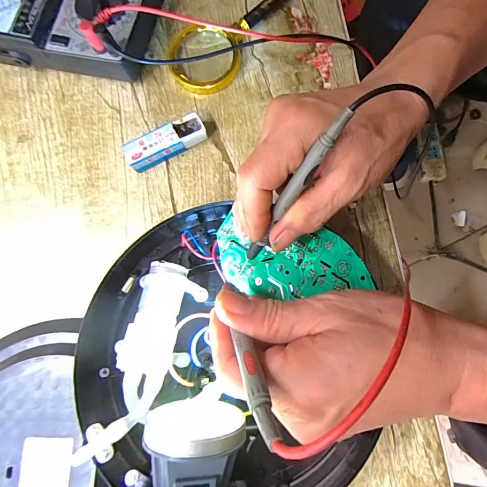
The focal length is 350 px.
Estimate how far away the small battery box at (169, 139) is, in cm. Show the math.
Edges: (125, 162), (203, 123)
Physical size ≈ 7.9 cm
Size in pixels = √((203 − 125)² + (162 − 123)²) = 87 px
Depth = focal length × physical size / size in pixels = 350 × 7.9 / 87 = 31.8 cm
